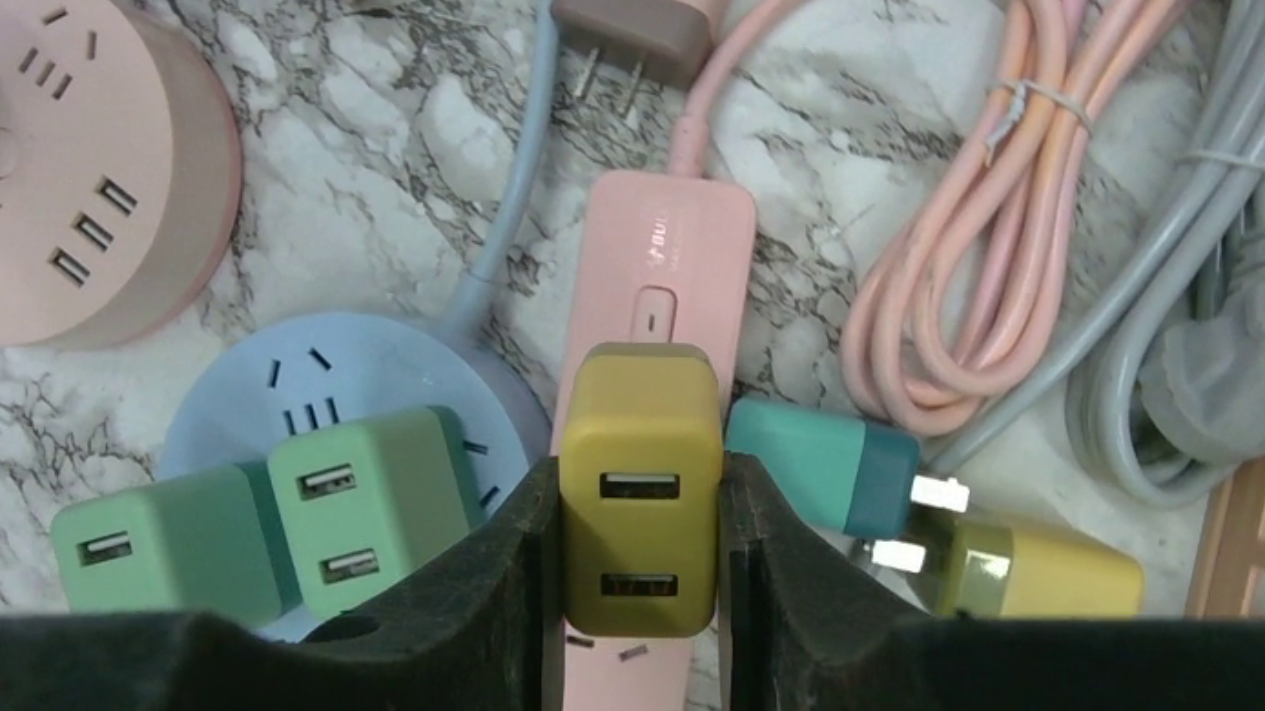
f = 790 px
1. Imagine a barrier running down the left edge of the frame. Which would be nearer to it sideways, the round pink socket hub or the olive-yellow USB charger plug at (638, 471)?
the round pink socket hub
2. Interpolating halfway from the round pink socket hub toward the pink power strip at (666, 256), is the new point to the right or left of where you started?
right
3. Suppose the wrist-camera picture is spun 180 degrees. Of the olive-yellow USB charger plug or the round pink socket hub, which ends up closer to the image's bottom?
the round pink socket hub
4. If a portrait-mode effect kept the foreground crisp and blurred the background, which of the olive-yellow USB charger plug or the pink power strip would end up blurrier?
the pink power strip
